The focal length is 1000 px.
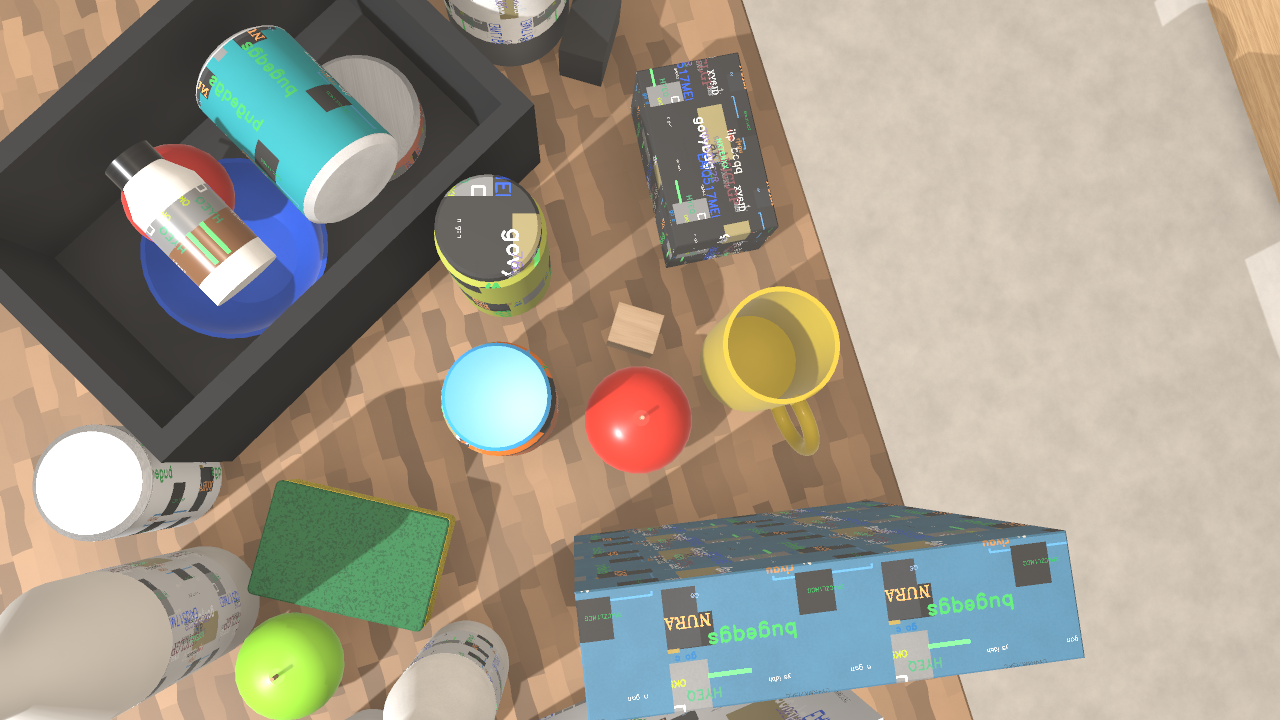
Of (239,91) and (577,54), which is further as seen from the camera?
(577,54)

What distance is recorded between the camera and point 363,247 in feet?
1.937

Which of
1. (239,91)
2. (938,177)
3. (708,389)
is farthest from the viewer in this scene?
(938,177)

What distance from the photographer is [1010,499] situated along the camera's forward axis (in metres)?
1.658

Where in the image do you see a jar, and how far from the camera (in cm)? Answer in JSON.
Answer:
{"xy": [494, 244], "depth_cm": 56.7}

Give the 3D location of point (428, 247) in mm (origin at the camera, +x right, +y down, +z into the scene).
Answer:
(-140, -75, 665)

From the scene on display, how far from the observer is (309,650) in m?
0.630

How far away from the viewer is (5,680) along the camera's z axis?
420 millimetres

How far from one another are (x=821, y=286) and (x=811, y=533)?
0.246m

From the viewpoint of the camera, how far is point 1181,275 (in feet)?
5.627

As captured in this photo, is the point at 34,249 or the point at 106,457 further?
the point at 34,249

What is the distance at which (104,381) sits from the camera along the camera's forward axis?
1.882 feet

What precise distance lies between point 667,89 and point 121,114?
1.131 ft

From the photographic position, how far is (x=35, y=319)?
57.4 centimetres

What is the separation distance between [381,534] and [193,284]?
0.713 feet

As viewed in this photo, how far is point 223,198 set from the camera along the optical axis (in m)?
0.634

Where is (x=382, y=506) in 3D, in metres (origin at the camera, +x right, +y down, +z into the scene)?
(-0.168, 0.096, 0.655)

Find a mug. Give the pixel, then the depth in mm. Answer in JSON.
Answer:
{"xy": [773, 359], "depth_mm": 718}

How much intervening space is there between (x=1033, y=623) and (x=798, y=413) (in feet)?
0.735
